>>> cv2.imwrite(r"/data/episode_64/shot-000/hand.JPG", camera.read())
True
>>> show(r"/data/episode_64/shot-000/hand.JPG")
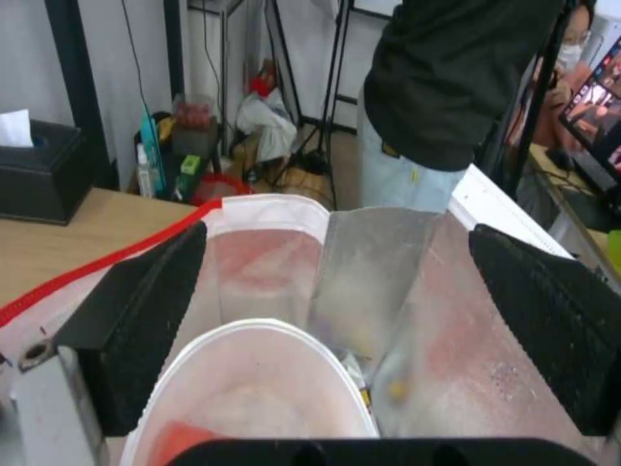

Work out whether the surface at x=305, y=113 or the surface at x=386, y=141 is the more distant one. surface at x=305, y=113
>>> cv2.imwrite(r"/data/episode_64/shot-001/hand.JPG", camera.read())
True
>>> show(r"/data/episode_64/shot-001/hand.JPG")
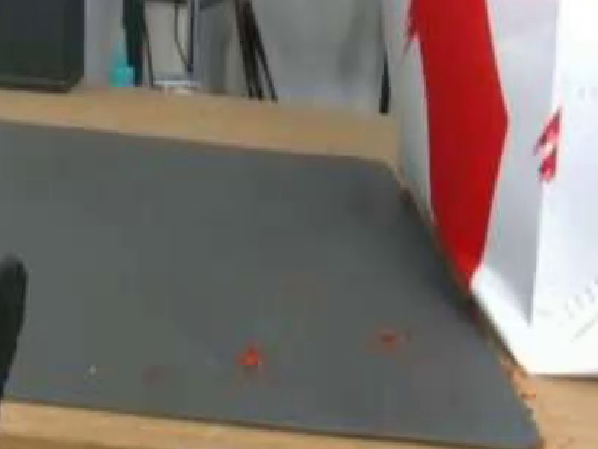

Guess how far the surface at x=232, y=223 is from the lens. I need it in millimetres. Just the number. 432
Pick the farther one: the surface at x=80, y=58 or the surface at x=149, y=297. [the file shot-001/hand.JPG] surface at x=80, y=58
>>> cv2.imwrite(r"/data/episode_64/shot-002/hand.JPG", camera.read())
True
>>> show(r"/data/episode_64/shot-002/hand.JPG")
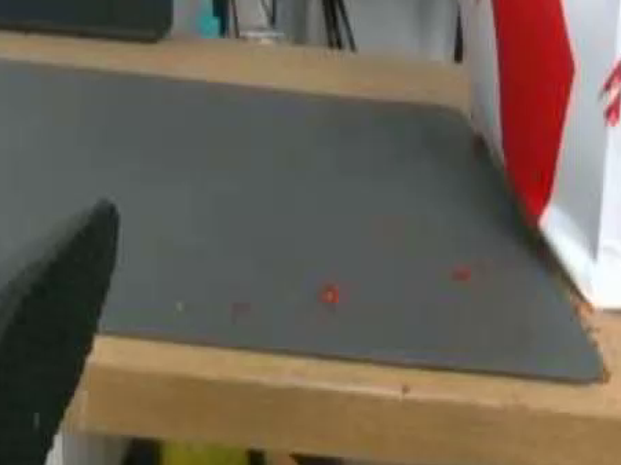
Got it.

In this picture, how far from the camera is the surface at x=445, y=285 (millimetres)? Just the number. 294
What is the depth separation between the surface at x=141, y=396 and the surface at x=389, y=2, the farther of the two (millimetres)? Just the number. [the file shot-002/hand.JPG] 2643
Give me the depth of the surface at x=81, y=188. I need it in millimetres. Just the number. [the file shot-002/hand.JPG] 372
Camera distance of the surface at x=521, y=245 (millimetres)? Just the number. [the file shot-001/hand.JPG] 302
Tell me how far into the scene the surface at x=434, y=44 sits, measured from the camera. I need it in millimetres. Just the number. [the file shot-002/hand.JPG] 2888
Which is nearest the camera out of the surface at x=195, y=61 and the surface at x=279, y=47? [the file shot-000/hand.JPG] surface at x=195, y=61
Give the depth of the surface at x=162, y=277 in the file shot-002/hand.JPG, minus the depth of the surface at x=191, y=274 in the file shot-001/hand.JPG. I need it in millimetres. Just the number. -65
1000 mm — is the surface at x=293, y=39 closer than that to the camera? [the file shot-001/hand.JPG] no
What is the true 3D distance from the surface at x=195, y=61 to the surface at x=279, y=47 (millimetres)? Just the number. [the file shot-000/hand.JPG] 945
